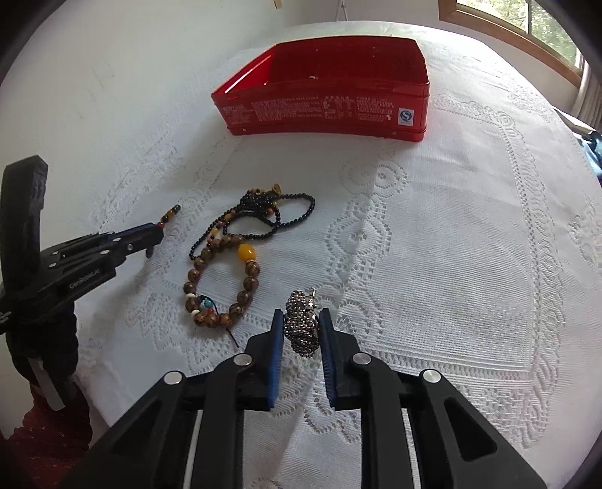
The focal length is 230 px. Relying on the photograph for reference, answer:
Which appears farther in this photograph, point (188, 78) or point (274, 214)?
point (188, 78)

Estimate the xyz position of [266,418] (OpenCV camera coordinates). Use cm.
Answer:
(-2.2, 10.7, 12.6)

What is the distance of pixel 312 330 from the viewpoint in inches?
4.48

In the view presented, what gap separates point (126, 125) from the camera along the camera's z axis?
0.402m

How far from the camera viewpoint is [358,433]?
10.8 cm

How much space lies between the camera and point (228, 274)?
0.179 metres

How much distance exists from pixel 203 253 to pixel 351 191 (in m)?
0.135

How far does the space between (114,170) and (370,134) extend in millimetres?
542

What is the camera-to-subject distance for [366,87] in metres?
0.160

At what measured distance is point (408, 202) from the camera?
6.58 inches

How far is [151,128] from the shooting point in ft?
1.374

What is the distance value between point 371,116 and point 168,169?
0.920 ft

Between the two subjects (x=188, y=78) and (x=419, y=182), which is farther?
(x=188, y=78)

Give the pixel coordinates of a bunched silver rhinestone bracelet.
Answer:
(301, 323)

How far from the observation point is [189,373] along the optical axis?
15.0 centimetres

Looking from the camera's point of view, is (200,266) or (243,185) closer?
(200,266)

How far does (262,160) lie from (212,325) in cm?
17.1

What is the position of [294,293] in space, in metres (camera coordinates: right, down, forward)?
(-0.003, 0.021, 0.126)
